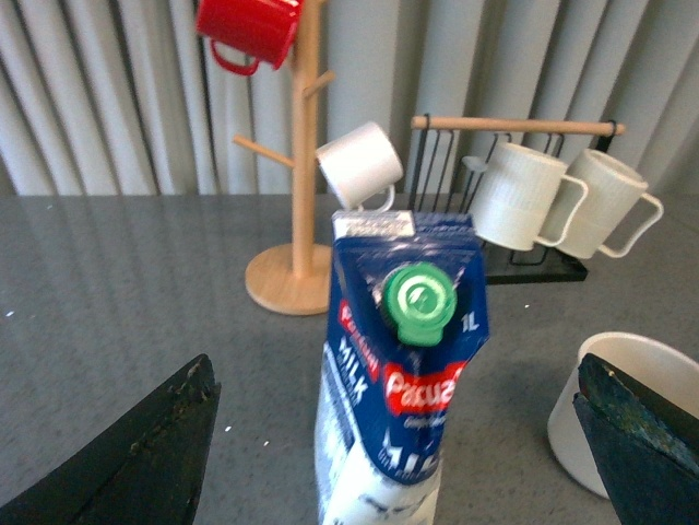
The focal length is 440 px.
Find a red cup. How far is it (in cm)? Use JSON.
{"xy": [258, 27], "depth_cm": 31.6}
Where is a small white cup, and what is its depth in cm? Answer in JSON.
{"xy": [522, 177], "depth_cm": 42.6}
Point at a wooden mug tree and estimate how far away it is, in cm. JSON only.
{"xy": [287, 278], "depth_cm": 47.5}
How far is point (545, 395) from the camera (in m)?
0.39
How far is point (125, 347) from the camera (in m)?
0.39
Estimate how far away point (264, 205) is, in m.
0.64
